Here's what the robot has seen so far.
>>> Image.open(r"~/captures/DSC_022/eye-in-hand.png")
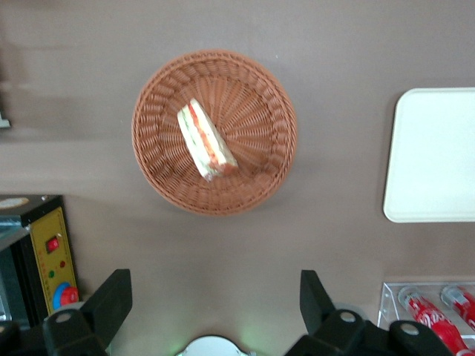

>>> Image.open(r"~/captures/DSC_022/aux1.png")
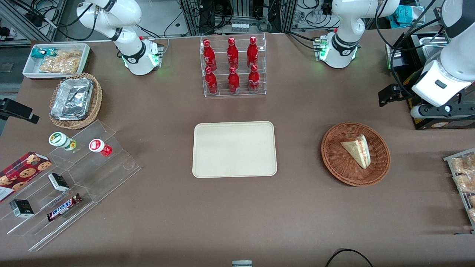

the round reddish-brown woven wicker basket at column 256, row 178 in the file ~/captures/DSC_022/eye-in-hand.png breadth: 289 mm
